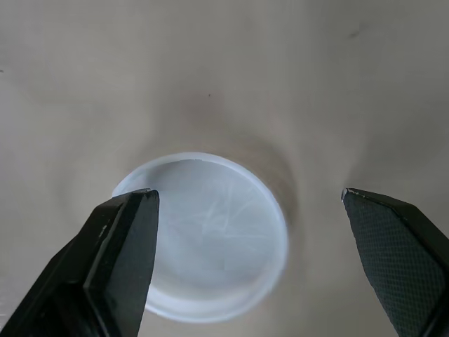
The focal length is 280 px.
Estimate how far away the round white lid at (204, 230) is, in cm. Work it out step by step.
Actual size ≈ 6.8 cm
Edges: (182, 153), (230, 317)
Size in the image = √((230 − 182)² + (317 − 153)²) = 171 px
Distance from the camera = focal length × actual size / size in the image = 280 × 6.8 / 171 = 11.1 cm
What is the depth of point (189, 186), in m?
0.100
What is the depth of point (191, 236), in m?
0.109
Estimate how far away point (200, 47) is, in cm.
9.4
